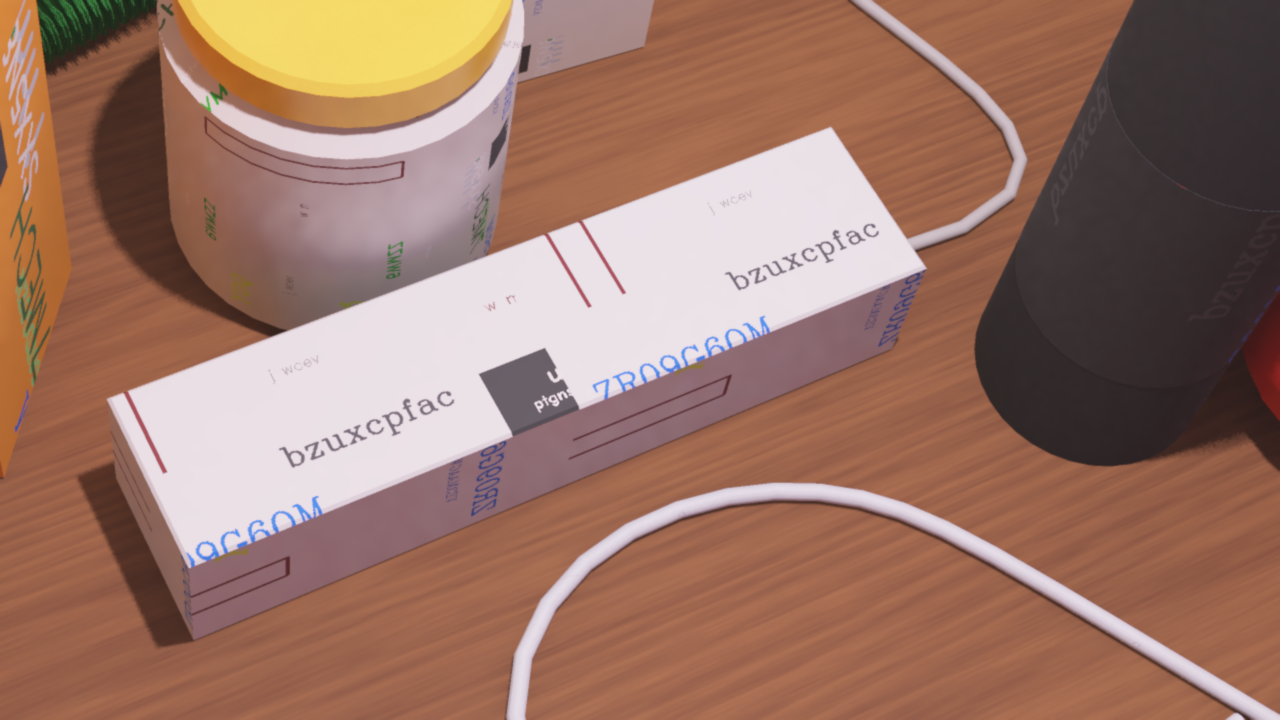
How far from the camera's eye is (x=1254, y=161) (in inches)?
19.35

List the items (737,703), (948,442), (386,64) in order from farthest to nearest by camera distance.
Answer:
(948,442) → (737,703) → (386,64)

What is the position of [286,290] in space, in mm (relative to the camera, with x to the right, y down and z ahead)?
(-84, -17, 570)

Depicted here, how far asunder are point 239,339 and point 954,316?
18.4 cm

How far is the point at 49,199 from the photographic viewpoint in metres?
0.553

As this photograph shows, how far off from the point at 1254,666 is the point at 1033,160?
6.01 inches

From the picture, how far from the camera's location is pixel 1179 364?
0.561 meters

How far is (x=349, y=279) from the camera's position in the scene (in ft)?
1.853

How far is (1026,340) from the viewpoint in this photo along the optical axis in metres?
0.581

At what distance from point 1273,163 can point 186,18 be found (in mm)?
232

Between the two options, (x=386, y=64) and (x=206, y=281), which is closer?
(x=386, y=64)

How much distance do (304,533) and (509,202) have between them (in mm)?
128

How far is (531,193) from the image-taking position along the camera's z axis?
623 millimetres

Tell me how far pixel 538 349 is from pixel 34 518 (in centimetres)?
12.4

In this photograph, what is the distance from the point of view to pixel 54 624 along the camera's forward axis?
0.545 metres

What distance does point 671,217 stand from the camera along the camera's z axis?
22.71 inches

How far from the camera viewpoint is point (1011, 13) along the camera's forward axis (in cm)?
67.6

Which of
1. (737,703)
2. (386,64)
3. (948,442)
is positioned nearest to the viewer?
(386,64)

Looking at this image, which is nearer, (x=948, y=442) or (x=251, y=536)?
(x=251, y=536)

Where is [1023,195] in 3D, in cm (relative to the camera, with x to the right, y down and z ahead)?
(10.3, -4.4, 64.4)

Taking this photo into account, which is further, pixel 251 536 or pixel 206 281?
pixel 206 281

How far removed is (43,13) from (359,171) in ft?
0.414

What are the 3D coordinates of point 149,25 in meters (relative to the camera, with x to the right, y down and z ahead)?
(-0.130, -0.089, 0.635)
